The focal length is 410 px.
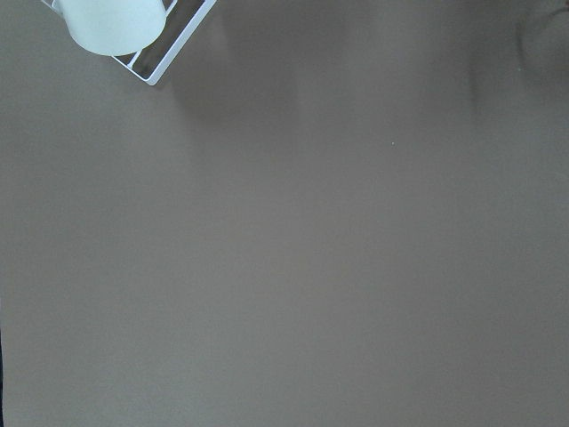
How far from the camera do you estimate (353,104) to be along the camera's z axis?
0.381 m

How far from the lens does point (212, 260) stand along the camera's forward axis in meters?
0.392

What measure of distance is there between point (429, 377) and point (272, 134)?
0.263 meters

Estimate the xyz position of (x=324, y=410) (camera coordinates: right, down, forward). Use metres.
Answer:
(0.036, 0.179, 0.379)

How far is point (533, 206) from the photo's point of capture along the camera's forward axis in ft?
1.194

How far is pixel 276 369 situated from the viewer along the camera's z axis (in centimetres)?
38.4

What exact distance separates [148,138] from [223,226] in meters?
0.113

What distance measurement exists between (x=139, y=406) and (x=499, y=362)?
0.335m

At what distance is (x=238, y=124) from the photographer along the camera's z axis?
39.2 cm

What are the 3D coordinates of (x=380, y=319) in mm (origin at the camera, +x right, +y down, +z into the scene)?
(87, 94, 375)

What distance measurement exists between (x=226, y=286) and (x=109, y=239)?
12.4cm

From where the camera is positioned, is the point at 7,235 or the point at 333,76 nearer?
the point at 333,76

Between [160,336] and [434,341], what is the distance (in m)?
0.254

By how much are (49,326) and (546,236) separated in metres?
0.474

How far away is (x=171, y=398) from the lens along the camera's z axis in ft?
1.293

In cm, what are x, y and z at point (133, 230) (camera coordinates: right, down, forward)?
(-14.6, 1.4, 40.1)

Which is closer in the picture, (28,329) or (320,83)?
(320,83)

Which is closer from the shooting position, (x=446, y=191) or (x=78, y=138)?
(x=446, y=191)

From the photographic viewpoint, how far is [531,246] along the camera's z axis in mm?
363

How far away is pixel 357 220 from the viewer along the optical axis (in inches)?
14.93

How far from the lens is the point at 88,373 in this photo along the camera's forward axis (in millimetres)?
403
